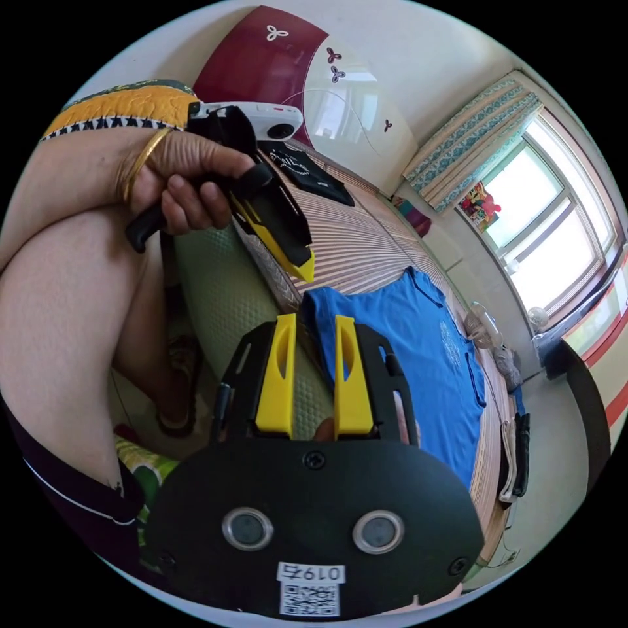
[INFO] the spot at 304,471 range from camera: 4.1 centimetres.
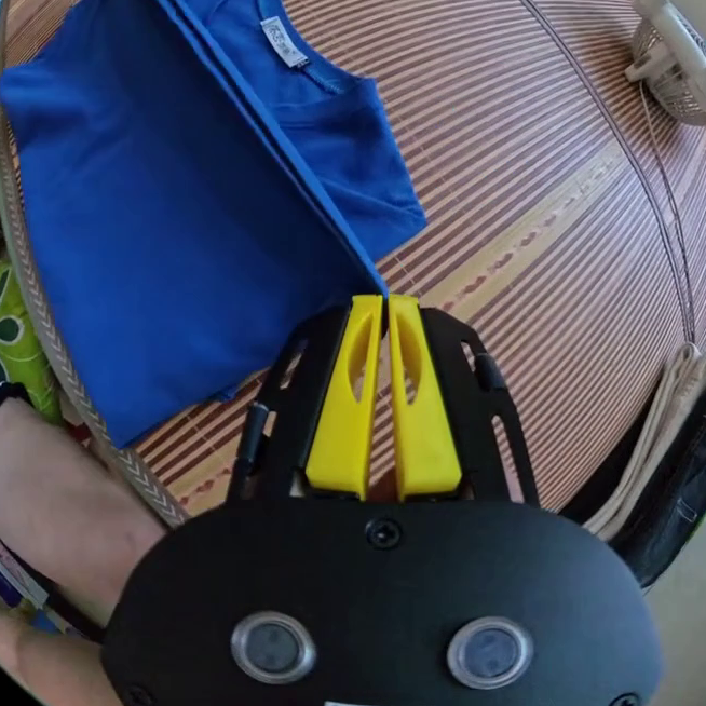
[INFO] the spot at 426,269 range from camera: 30.7 centimetres.
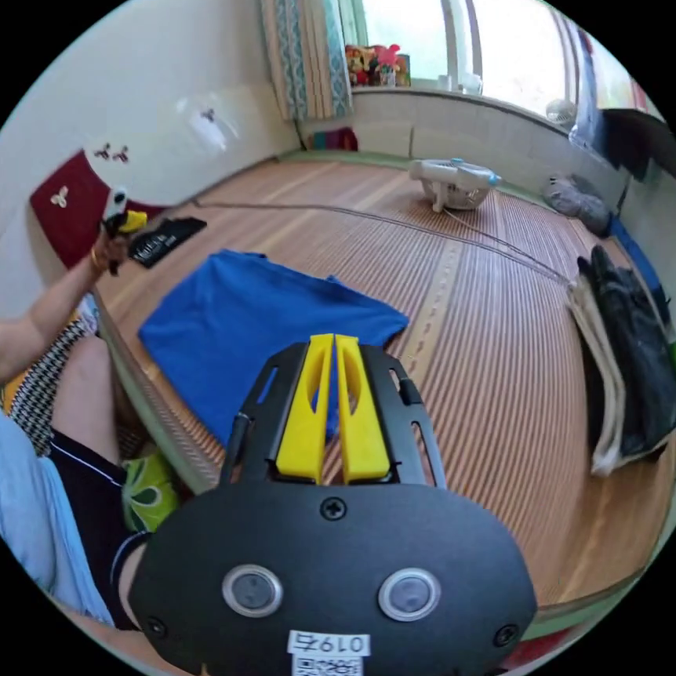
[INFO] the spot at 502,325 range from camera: 41.1 centimetres.
